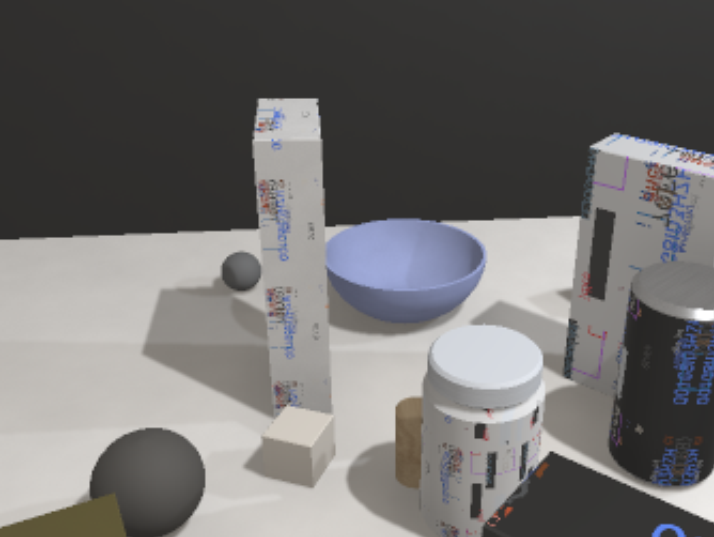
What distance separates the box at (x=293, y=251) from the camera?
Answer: 49.2 cm
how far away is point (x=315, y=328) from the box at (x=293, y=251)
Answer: 5.4 cm
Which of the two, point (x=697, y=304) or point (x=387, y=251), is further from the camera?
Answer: Point (x=387, y=251)
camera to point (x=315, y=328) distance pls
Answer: 51.6 cm
